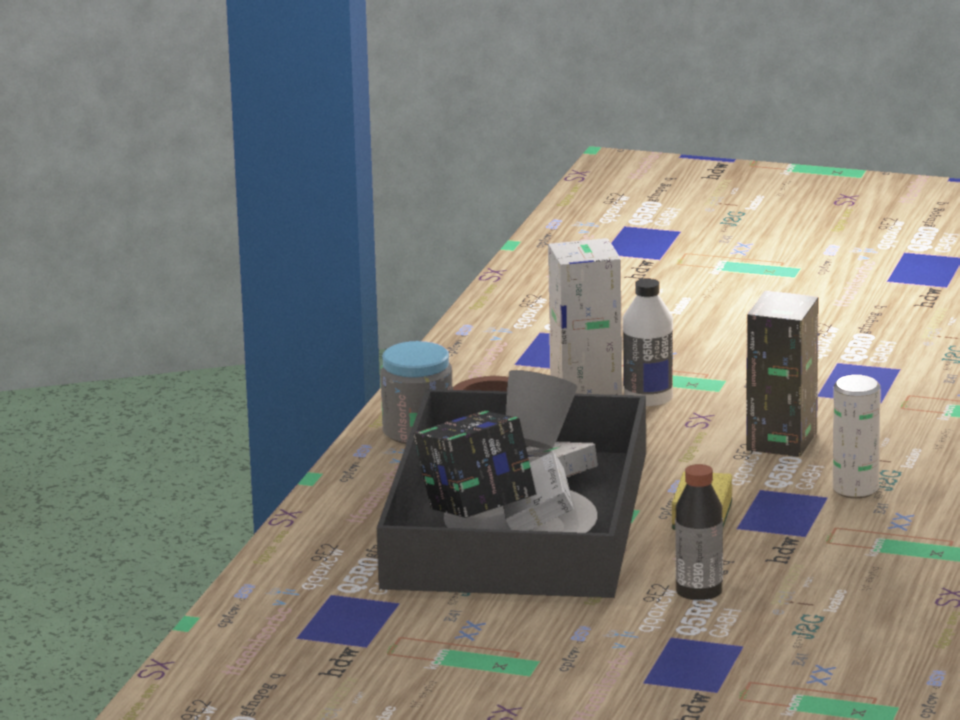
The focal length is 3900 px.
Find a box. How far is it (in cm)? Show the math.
Location: (475, 464)
Endpoints: (423, 476), (526, 452)
Size in the image = √((526 − 423)² + (476 − 452)²) = 106 px
Real size ≈ 12.4 cm
Depth = focal length × real size / size in the image = 3900 × 12.4 / 106 = 456.2 cm
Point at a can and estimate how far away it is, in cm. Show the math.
Location: (856, 436)
Endpoints: (855, 498), (857, 375)
Size in the image = √((857 − 855)² + (498 − 375)²) = 123 px
Real size ≈ 14.2 cm
Depth = focal length × real size / size in the image = 3900 × 14.2 / 123 = 450.2 cm
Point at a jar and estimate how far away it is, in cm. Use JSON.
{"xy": [410, 383], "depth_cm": 459.4}
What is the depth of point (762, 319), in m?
4.52
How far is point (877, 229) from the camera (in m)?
5.24
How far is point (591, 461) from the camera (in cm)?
450.1
